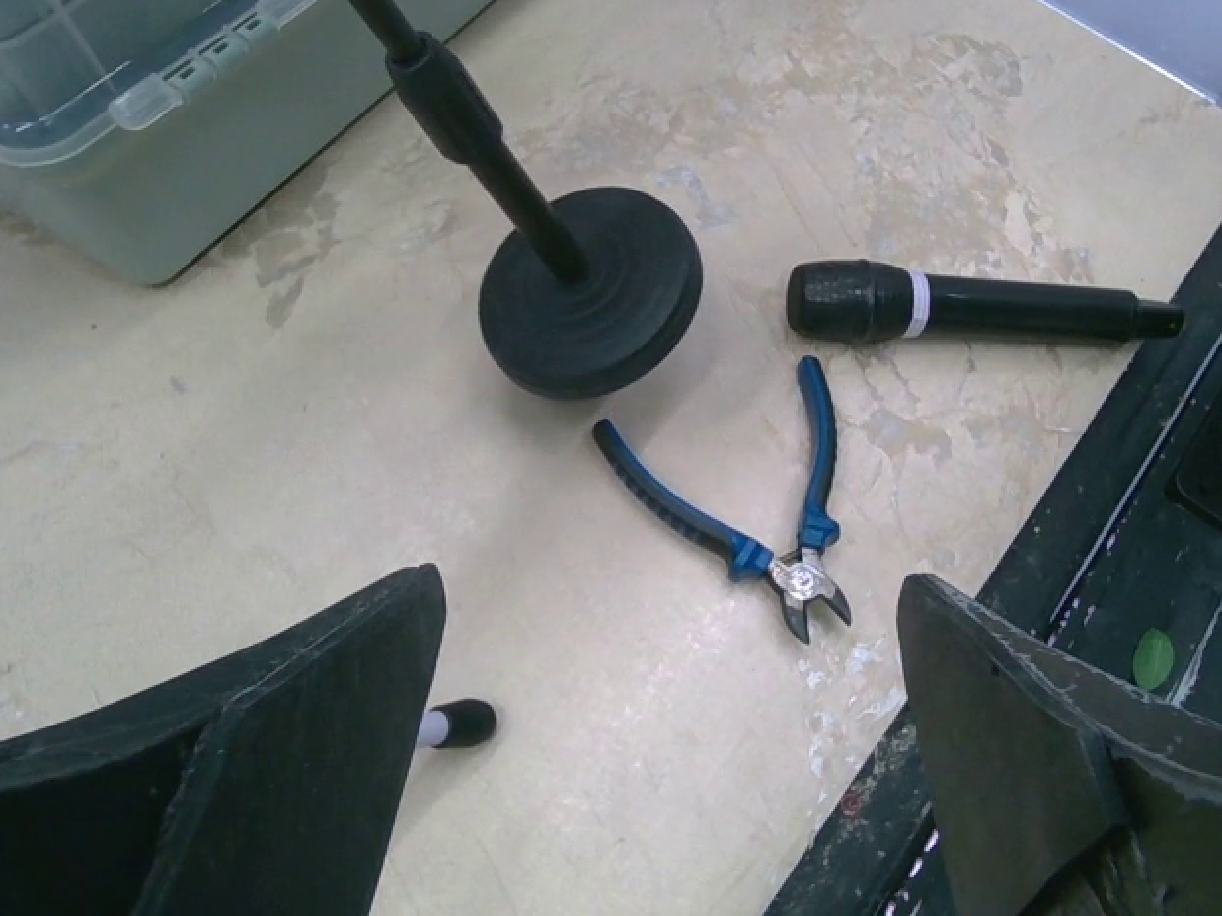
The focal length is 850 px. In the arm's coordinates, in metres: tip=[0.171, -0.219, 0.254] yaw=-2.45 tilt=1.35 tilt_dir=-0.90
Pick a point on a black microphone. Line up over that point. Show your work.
Black microphone: at (859, 303)
Going straight down, the gripper lands at: (634, 781)
Gap right in the picture: about 0.105 m
Gap up in the picture: about 0.231 m
Picture right, in the arm's axes = (cos(yaw), sin(yaw)) = (cos(-2.45), sin(-2.45)) = (-0.770, -0.638)
Picture up, in the arm's axes = (-sin(yaw), cos(yaw)) = (0.638, -0.770)
Move = gap right * picture right + gap up * picture up = 0.105 * (-0.770, -0.638) + 0.231 * (0.638, -0.770) = (0.067, -0.245) m
New position = tip + move = (0.171, -0.219) + (0.067, -0.245) = (0.238, -0.464) m
Distance to move = sqrt(0.067^2 + (-0.245)^2) = 0.254 m
Lined up before moving (within 0.02 m)? 0.254 >= 0.02, so no
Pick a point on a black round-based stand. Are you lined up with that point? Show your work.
Black round-based stand: at (593, 273)
Going straight down, the gripper lands at: (634, 781)
Gap right in the picture: about -0.029 m
Gap up in the picture: about 0.198 m
Picture right, in the arm's axes = (cos(yaw), sin(yaw)) = (cos(-2.45), sin(-2.45)) = (-0.770, -0.638)
Picture up, in the arm's axes = (-sin(yaw), cos(yaw)) = (0.638, -0.770)
Move = gap right * picture right + gap up * picture up = -0.029 * (-0.770, -0.638) + 0.198 * (0.638, -0.770) = (0.149, -0.134) m
New position = tip + move = (0.171, -0.219) + (0.149, -0.134) = (0.320, -0.353) m
Distance to move = sqrt(0.149^2 + (-0.134)^2) = 0.200 m
Lined up (within 0.02 m)? 0.200 >= 0.02, so no
